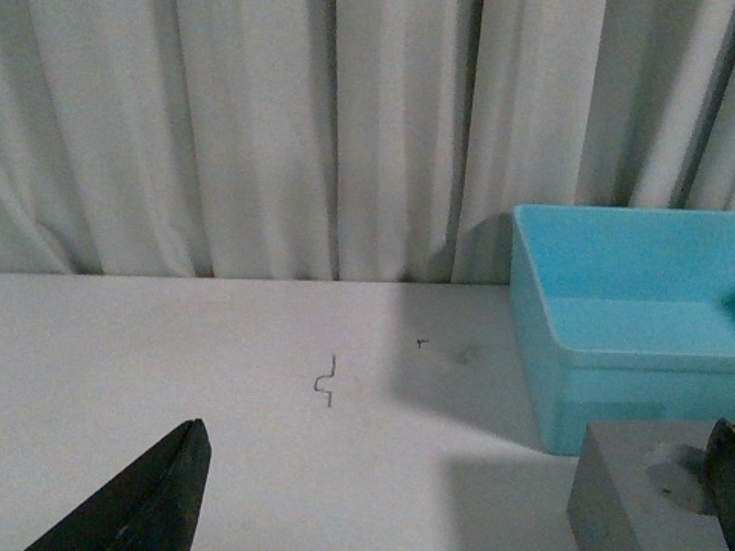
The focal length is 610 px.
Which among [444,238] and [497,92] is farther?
[444,238]

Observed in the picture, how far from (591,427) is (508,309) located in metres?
0.265

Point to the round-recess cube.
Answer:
[657, 548]

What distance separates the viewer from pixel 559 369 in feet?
1.285

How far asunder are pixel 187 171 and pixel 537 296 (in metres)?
0.354

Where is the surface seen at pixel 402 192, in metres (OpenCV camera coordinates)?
(0.034, -0.080, 0.594)

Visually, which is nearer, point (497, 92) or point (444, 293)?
point (497, 92)

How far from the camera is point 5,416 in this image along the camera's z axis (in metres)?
0.483

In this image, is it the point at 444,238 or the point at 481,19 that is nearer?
the point at 481,19

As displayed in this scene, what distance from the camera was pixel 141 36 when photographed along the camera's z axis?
527 mm

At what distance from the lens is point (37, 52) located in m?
0.550

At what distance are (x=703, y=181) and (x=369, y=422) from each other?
398mm

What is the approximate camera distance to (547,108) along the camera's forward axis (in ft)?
1.756

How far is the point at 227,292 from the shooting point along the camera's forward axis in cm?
63.8

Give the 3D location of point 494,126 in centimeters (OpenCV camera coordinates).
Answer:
(11.3, -13.2, 54.3)

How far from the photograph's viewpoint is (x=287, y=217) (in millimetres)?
618

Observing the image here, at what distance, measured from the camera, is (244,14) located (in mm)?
507

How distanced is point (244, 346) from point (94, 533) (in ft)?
1.617
